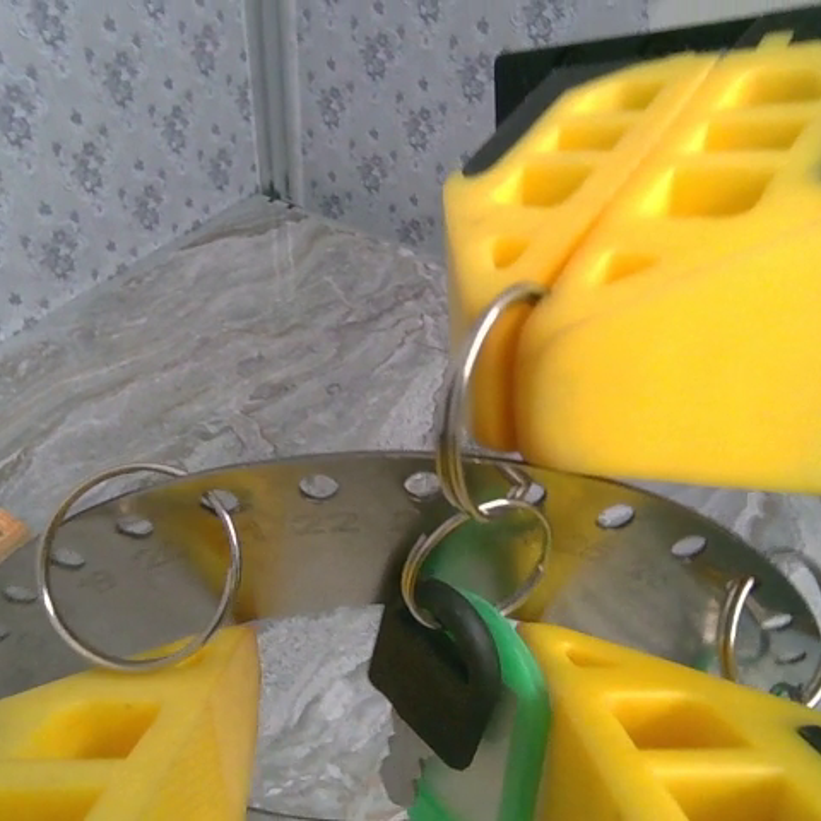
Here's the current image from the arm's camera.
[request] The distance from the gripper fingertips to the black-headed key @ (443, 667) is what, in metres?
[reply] 0.014 m in a straight line.
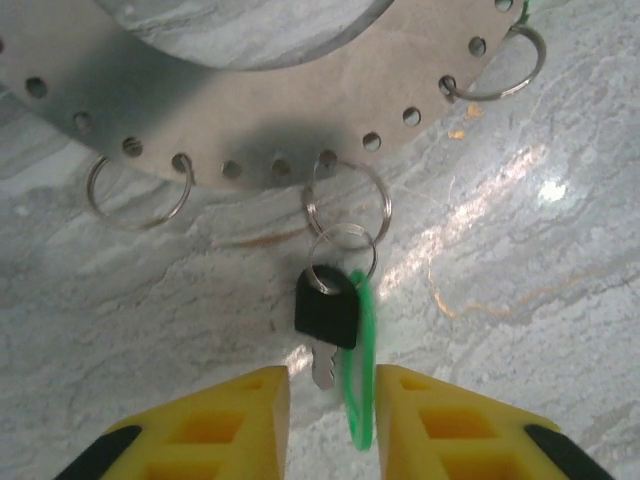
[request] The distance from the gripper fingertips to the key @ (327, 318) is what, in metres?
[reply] 0.020 m in a straight line.
